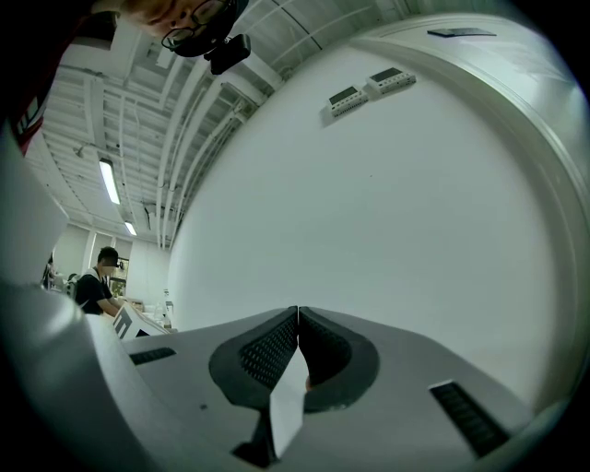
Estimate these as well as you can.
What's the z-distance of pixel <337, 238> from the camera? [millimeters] approx. 190 millimeters
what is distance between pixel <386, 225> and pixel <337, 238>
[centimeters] approx. 6.6 centimeters
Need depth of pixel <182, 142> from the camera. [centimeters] approx. 91.0 centimeters
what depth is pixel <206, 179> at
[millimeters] approx. 1209 millimeters
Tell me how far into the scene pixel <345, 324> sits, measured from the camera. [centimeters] approx. 7.2 centimeters
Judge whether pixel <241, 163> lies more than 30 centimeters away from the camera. yes
